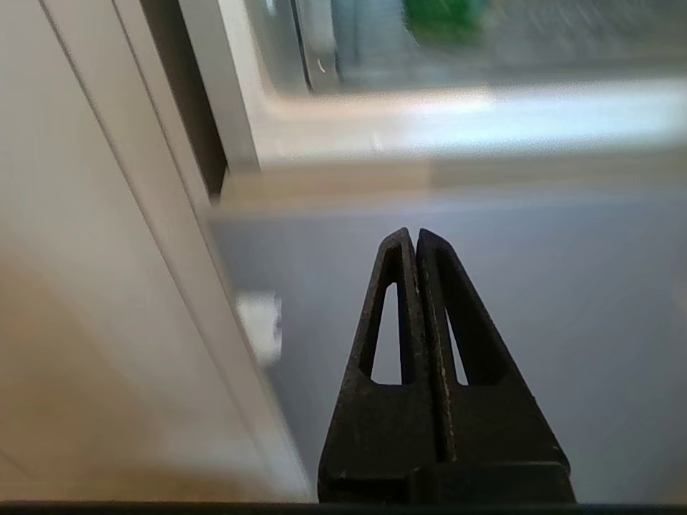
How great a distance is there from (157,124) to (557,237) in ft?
1.13

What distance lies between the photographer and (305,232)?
364 millimetres

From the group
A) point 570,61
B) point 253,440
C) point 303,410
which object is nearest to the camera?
point 570,61

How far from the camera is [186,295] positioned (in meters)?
0.55

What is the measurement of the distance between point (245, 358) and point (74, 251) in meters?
0.24

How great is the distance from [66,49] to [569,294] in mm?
456

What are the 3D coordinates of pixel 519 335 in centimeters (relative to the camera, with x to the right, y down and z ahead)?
(17.4, 7.7, 44.4)

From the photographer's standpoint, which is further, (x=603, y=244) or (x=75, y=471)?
(x=75, y=471)

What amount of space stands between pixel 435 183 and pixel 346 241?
8.4cm

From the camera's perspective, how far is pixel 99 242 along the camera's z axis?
1.627 ft

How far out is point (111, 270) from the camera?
524 mm

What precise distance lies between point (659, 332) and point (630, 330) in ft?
0.10

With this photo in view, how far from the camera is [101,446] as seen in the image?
82.5cm

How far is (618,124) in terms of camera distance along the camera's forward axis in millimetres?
345

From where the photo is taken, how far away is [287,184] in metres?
0.35

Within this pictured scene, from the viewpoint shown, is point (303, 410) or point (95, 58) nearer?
point (95, 58)

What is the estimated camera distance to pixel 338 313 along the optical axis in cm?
42.9

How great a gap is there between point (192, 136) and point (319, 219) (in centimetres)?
15.2

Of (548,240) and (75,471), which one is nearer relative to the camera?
(548,240)

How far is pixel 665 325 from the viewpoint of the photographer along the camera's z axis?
429 mm

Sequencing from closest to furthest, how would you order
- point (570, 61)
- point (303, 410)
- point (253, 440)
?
point (570, 61) → point (303, 410) → point (253, 440)

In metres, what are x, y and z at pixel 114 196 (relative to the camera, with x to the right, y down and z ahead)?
(-0.217, -0.058, 0.454)

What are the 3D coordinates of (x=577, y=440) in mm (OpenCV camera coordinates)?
(315, 247, 595)
